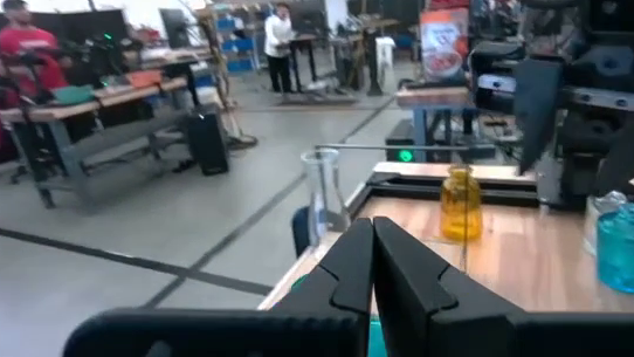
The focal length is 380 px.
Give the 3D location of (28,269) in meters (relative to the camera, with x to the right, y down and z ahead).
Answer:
(-1.762, 0.557, 2.428)

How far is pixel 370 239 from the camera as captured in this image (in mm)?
87

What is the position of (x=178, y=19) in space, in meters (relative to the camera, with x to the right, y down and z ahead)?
(-1.650, -1.903, 4.568)

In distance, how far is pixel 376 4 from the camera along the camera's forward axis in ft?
16.01

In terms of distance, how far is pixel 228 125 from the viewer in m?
4.51

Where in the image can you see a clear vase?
[319, 194]

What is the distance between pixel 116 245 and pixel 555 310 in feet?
8.72

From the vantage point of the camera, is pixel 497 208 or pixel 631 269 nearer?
pixel 631 269

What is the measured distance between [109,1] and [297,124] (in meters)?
2.61

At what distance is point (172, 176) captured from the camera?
142.50 inches

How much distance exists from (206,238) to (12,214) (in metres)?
2.04

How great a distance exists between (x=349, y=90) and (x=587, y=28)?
5.39m

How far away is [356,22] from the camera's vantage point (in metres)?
5.01

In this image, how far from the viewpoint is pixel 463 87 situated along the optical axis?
1637mm

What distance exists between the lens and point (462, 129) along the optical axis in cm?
276.0

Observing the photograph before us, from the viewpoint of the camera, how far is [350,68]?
531.7cm

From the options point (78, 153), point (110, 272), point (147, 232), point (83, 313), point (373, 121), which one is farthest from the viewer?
point (373, 121)

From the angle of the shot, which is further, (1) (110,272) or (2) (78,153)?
(2) (78,153)

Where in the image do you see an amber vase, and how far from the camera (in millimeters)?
[459, 204], 563 millimeters
